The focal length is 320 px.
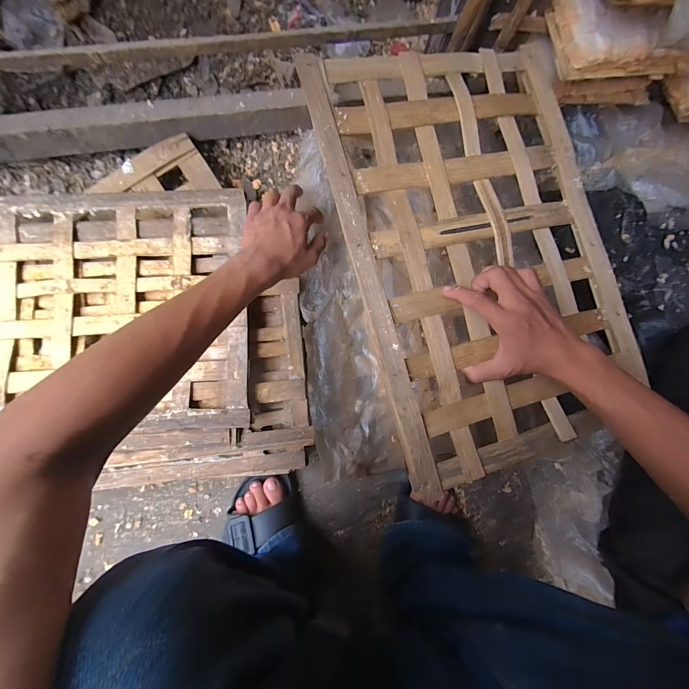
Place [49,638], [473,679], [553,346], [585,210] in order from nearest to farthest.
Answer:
[49,638] < [473,679] < [553,346] < [585,210]

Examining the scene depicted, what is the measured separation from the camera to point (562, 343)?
34.3cm

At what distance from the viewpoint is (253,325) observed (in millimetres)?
523

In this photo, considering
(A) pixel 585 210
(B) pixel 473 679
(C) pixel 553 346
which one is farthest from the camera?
(A) pixel 585 210

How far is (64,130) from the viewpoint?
0.476 m

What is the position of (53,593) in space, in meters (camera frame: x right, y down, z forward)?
(-0.128, 0.109, 0.139)

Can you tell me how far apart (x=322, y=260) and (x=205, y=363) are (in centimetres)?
23.4

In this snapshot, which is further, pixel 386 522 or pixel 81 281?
pixel 386 522

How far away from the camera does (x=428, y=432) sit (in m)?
0.366

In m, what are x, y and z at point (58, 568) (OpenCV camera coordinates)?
(-0.134, 0.105, 0.147)

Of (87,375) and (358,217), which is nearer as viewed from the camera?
(87,375)

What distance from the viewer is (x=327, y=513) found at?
0.524 meters

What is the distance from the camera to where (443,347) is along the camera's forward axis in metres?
0.378

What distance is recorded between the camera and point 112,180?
0.510 meters

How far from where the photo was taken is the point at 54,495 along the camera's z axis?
0.163 meters

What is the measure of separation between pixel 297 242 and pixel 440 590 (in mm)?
450

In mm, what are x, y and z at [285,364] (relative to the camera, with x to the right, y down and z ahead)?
(-90, 30, 479)

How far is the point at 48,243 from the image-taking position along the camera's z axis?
1.497ft

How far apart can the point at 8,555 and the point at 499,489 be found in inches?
24.10

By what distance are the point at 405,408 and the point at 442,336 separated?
0.099 m

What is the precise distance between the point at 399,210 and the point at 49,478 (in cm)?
39.2

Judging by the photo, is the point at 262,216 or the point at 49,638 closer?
the point at 49,638

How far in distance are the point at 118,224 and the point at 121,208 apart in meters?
0.024
